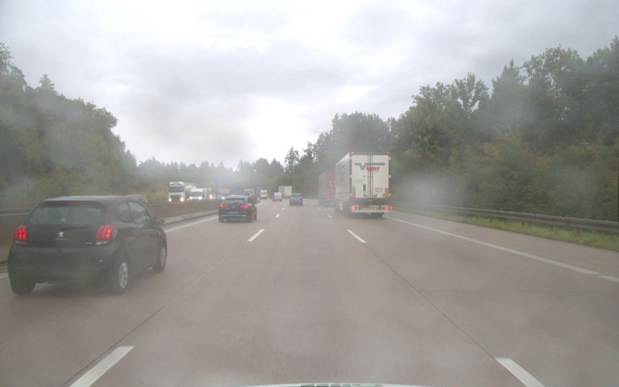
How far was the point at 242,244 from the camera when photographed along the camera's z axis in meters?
16.0

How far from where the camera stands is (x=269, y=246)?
50.8ft

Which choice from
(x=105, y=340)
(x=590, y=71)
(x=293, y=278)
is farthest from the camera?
(x=590, y=71)

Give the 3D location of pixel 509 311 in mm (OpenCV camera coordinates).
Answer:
(2597, 1536, 6939)

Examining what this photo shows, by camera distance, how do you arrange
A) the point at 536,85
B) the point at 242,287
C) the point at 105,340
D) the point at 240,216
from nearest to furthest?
the point at 105,340 < the point at 242,287 < the point at 240,216 < the point at 536,85

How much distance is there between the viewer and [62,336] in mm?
5920

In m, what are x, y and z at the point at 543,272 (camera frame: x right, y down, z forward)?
(4.54, 1.55, 10.35)

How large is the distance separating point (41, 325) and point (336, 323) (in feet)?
11.0

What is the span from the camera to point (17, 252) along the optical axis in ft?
19.2

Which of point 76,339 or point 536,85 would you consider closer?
point 76,339

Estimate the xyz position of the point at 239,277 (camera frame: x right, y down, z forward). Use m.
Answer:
(-1.41, 1.56, 9.80)

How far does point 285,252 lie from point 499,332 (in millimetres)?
8352

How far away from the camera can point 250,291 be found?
825cm

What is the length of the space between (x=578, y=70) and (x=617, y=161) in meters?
42.7

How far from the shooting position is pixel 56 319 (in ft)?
19.4

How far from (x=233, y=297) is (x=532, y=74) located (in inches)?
2978

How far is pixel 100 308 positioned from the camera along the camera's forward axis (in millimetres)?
6029

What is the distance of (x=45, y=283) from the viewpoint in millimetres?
5822

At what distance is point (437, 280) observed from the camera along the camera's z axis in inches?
370

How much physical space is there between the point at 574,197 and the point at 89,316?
23.7 meters

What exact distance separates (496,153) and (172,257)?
83.7 feet

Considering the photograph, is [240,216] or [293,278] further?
[240,216]
